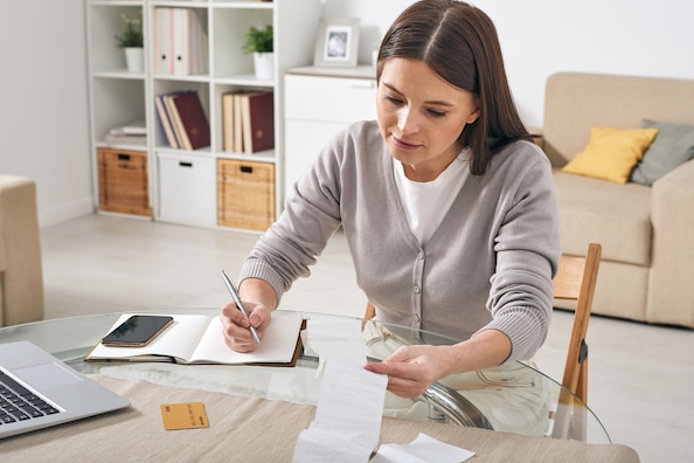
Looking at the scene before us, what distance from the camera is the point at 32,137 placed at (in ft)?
15.4

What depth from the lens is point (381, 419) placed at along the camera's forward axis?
1212 millimetres

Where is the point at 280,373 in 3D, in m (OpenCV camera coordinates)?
(-0.10, 0.21, 1.45)

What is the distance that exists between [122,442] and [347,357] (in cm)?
36

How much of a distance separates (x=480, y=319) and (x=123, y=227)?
3340 millimetres

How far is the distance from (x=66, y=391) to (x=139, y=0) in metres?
3.74

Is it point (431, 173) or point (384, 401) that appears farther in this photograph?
point (431, 173)

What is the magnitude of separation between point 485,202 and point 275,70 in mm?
3024

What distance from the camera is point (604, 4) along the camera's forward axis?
14.1 feet

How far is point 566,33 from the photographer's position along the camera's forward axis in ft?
14.5

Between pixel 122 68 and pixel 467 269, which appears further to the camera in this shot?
pixel 122 68

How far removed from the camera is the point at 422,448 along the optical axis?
1.19m

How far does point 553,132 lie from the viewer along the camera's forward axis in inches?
169

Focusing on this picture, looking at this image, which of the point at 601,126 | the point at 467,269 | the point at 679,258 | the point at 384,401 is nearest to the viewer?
the point at 384,401

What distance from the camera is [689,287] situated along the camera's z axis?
3.42m

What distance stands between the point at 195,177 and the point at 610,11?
2109 millimetres

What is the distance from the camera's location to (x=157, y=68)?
4795 millimetres

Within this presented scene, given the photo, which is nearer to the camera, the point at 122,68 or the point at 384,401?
the point at 384,401

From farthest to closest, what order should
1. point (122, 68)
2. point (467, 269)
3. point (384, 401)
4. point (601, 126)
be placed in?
1. point (122, 68)
2. point (601, 126)
3. point (467, 269)
4. point (384, 401)

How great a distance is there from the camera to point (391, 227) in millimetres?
1772

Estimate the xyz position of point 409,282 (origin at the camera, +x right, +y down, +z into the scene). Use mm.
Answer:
(114, 92, 1760)

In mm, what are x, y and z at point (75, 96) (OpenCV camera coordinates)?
(-1390, -690, 4950)

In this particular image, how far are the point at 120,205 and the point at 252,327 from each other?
12.0 feet
